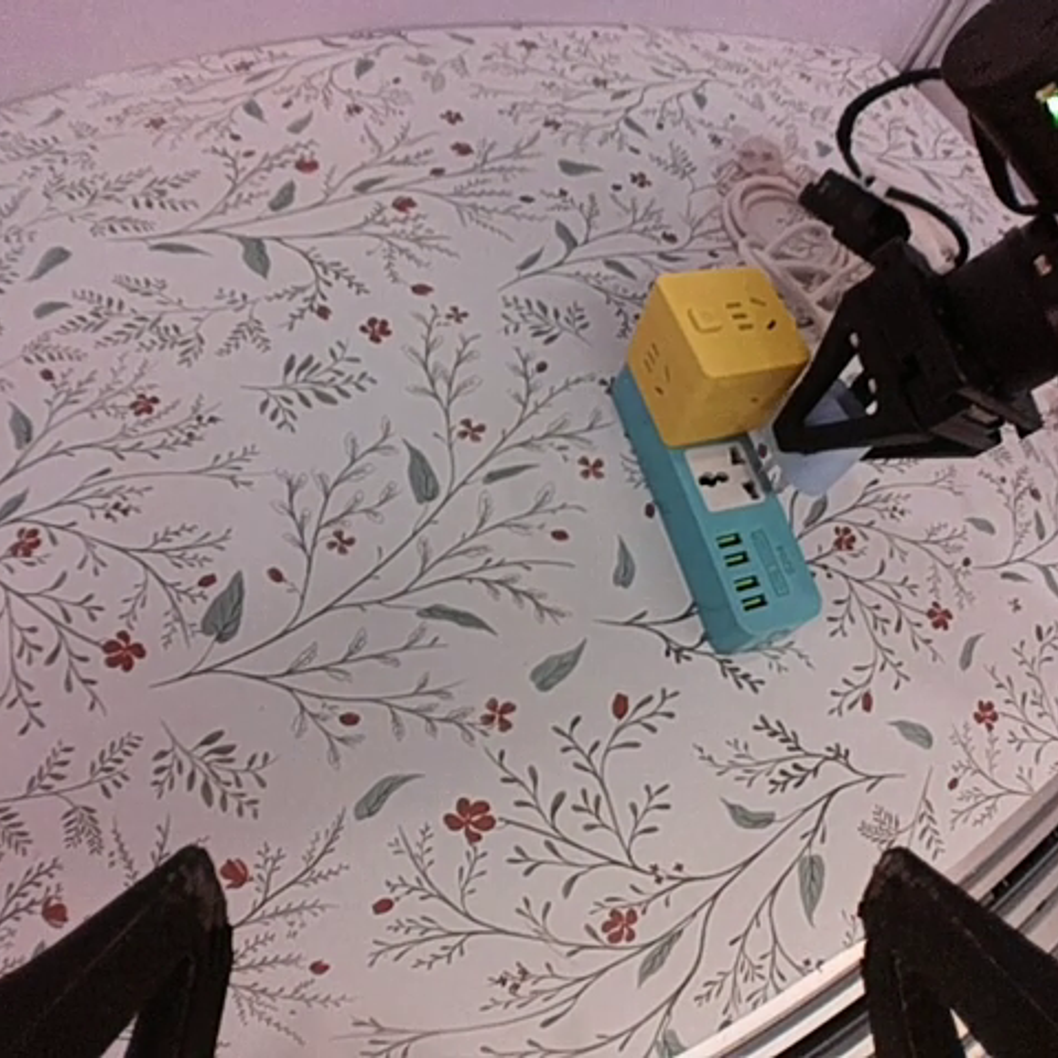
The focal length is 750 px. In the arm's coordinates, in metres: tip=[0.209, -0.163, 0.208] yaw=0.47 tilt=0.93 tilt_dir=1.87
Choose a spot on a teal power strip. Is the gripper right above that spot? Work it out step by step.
Teal power strip: pixel (752, 585)
Going straight down, the gripper lands at: (426, 882)
Gap right in the picture: about 0.137 m
Gap up in the picture: about 0.128 m
Picture right, in the arm's axes = (cos(yaw), sin(yaw)) = (cos(0.47), sin(0.47)) = (0.892, 0.453)
Picture up, in the arm's axes = (-sin(yaw), cos(yaw)) = (-0.453, 0.892)
Move = gap right * picture right + gap up * picture up = 0.137 * (0.892, 0.453) + 0.128 * (-0.453, 0.892) = (0.064, 0.176) m
New position = tip + move = (0.209, -0.163) + (0.064, 0.176) = (0.273, 0.013) m
Length of the move = sqrt(0.064^2 + 0.176^2) = 0.187 m
Lined up (within 0.02 m)? 0.187 >= 0.02, so no
